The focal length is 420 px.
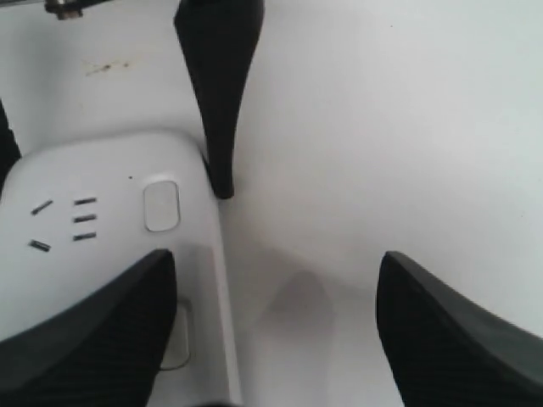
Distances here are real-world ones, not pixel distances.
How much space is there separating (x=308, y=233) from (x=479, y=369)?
0.10 m

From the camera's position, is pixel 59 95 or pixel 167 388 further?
pixel 59 95

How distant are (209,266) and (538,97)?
0.16 metres

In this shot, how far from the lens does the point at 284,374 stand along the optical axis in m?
0.14

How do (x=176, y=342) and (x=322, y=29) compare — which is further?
(x=322, y=29)

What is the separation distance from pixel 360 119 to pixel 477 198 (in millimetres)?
56

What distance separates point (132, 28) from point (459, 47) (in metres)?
0.16

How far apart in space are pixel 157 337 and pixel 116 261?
37 millimetres

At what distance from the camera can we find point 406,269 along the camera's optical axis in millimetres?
104

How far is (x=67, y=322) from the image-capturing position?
0.08 meters

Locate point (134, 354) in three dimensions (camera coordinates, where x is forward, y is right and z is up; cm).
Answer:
(9.0, -2.9, -3.6)

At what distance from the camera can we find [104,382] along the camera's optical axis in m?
0.07

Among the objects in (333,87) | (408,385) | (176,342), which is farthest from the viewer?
(333,87)

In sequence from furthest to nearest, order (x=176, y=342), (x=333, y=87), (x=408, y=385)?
(x=333, y=87) → (x=176, y=342) → (x=408, y=385)

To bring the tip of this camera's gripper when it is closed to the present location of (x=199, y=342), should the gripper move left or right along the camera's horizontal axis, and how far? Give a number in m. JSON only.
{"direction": "left", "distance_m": 0.023}

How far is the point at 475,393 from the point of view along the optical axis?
68 millimetres

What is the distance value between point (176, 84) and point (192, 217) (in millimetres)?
80

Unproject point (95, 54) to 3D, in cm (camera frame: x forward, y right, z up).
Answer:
(20.3, -8.5, 6.3)

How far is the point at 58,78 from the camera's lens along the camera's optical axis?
0.20 meters

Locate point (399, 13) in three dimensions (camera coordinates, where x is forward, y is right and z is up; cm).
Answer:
(20.4, 6.2, 8.3)

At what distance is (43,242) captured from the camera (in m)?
0.14

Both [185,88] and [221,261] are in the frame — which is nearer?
[221,261]

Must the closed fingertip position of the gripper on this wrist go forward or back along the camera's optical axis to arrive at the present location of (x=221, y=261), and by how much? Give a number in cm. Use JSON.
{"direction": "forward", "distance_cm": 2.1}

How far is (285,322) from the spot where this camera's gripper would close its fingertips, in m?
0.03

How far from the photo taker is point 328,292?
5.91 inches

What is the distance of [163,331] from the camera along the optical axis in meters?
0.11

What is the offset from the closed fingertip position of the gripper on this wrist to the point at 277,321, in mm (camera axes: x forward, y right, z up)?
(27, 1, -14)
